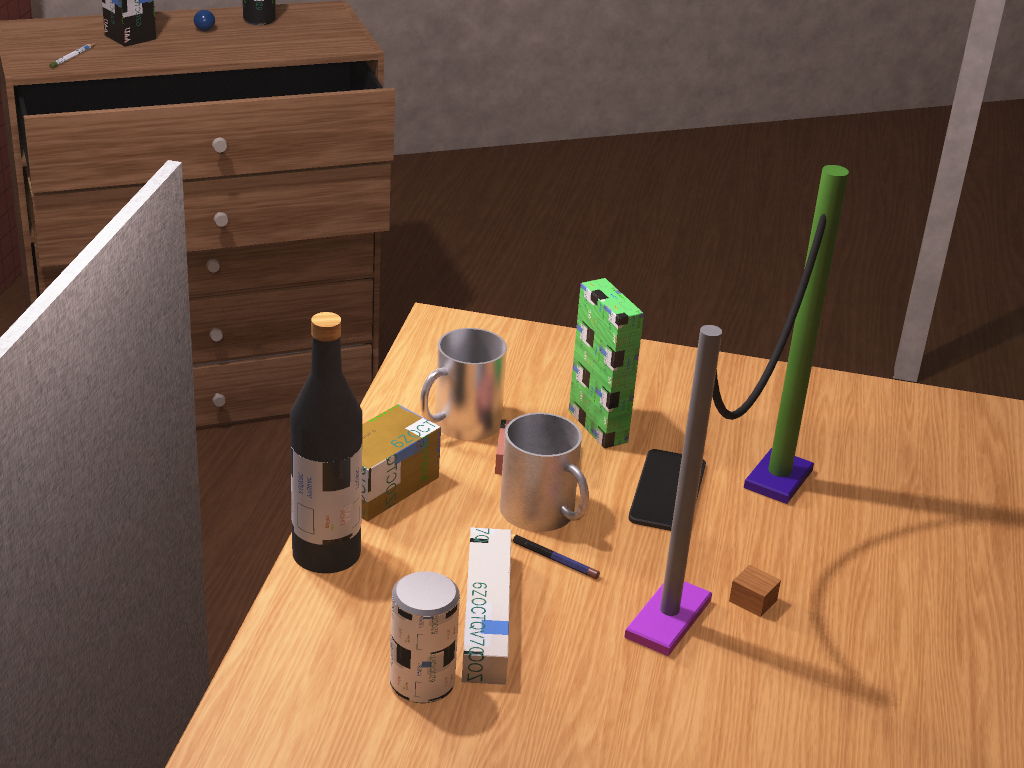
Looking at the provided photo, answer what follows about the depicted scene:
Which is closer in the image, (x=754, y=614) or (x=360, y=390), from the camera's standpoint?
(x=754, y=614)

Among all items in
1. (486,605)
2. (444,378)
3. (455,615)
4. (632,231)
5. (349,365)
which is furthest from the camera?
(632,231)

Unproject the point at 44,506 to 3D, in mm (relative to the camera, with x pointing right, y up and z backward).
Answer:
(-575, -151, -2000)

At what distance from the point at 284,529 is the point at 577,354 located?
1.399m

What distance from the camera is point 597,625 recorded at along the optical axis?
173.7 centimetres

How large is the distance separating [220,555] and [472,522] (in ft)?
4.698

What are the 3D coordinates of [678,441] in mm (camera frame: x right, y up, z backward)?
(209, -72, -2038)

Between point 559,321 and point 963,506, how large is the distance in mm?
2139

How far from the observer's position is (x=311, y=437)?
1.686 m

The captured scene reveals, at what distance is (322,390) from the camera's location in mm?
1674

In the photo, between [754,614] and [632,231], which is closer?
[754,614]

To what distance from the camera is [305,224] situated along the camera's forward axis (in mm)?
3224

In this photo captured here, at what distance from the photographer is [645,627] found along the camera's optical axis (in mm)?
1716

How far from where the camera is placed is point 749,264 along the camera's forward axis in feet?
14.260

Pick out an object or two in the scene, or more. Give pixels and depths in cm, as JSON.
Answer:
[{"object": "can", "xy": [424, 636], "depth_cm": 156.9}, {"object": "phone", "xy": [658, 490], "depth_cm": 193.5}]

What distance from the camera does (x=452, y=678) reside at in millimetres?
1626

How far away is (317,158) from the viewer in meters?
3.135

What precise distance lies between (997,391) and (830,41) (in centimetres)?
162.5
